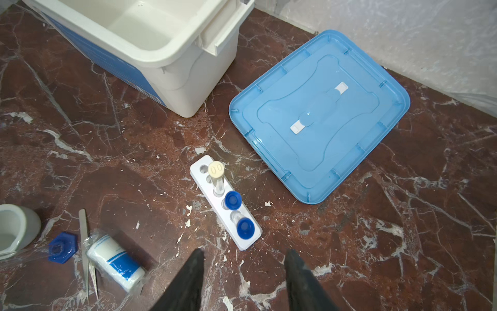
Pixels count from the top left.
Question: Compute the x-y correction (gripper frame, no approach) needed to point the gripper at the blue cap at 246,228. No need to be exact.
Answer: Right by 5 mm / down by 29 mm.

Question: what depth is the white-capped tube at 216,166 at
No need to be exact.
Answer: 162 mm.

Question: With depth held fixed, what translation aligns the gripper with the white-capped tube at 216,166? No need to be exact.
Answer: Left by 22 mm / up by 7 mm.

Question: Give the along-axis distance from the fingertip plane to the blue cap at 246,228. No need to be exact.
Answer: 45 mm.

